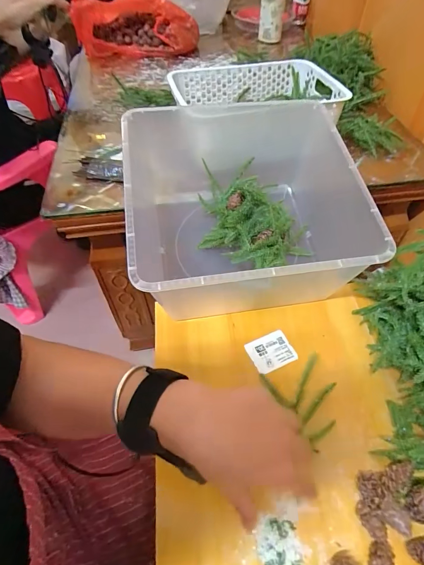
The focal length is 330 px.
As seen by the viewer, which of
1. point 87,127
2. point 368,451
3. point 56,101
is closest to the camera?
point 368,451

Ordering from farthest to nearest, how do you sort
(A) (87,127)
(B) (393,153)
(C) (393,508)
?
1. (A) (87,127)
2. (B) (393,153)
3. (C) (393,508)

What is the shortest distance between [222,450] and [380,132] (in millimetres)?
747

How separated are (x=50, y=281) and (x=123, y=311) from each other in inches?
20.86

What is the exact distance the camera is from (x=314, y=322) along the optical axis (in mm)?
462

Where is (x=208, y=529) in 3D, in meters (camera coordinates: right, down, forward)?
(-0.003, 0.239, 0.313)

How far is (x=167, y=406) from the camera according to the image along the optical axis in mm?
238

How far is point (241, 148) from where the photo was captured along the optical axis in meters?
0.633

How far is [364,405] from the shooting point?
383 millimetres

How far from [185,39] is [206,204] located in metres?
0.927

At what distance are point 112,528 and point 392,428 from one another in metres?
0.343

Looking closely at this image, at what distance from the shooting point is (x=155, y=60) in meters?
1.057

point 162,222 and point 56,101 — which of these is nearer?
point 162,222

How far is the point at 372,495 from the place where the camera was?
0.314 metres

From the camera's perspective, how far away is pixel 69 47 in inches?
83.58

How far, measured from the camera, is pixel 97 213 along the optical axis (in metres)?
0.594

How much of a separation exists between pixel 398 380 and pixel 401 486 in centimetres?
12.8

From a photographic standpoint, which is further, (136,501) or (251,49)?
(251,49)

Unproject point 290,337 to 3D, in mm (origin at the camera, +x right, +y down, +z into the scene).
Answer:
(109, 77, 450)

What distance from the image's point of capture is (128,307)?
831 mm

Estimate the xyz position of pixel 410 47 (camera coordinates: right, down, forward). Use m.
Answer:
(0.768, -0.900, 1.258)

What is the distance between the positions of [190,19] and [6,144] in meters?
0.746
